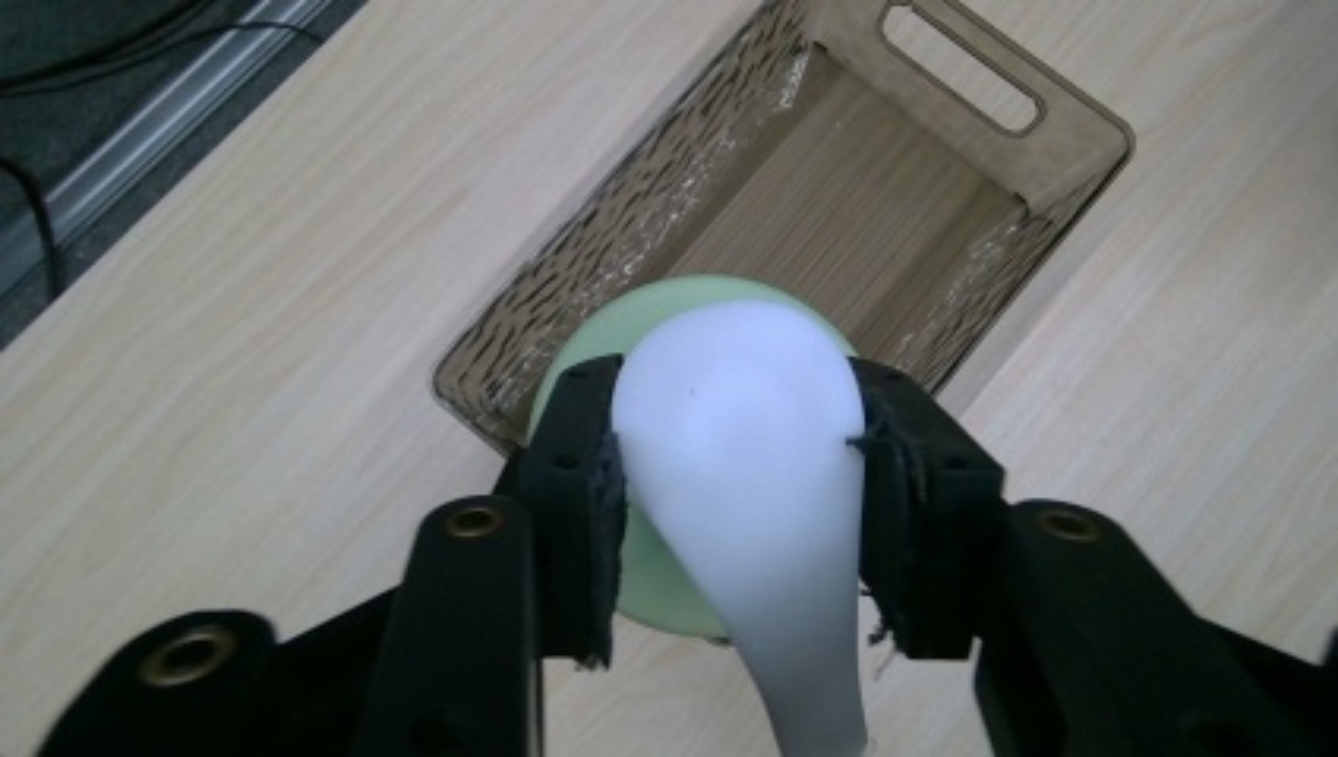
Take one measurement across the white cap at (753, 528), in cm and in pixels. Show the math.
Actual span ≈ 2.8 cm
Endpoints: (655, 529), (860, 527)
Span in pixels = √((860 − 655)² + (529 − 527)²) = 205 px
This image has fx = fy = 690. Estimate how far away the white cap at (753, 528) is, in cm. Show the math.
Depth = focal length × actual span ÷ span in pixels = 690 × 2.8 ÷ 205 = 9.4 cm
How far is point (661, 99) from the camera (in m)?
0.362
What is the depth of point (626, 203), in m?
0.308
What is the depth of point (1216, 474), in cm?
33.0
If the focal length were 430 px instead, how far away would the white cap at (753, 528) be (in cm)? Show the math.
Depth = focal length × actual span ÷ span in pixels = 430 × 2.8 ÷ 205 = 5.9 cm
